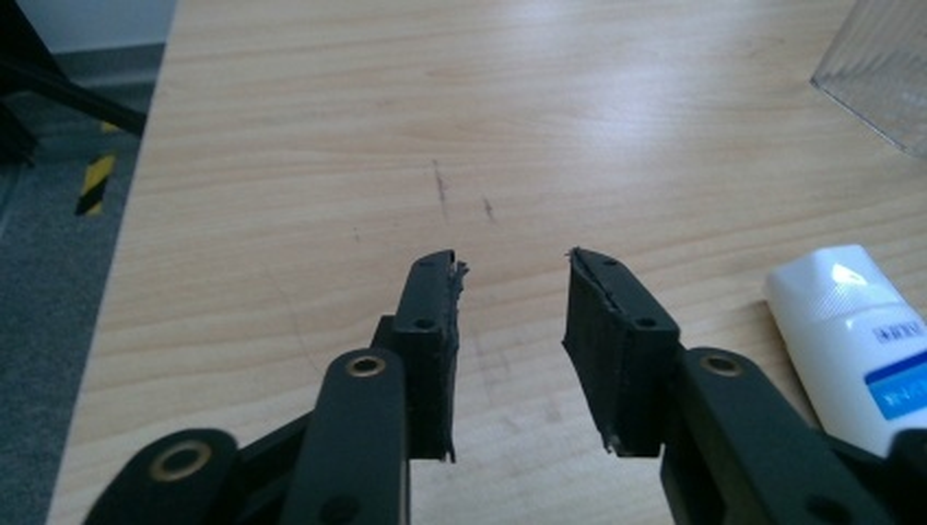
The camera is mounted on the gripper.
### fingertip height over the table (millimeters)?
76 mm

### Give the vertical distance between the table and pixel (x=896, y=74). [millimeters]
28 mm

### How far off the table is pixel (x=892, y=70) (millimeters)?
28 mm

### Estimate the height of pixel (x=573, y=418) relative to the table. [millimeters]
0 mm

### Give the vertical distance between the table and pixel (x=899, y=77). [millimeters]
27 mm

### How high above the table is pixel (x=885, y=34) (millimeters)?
40 mm

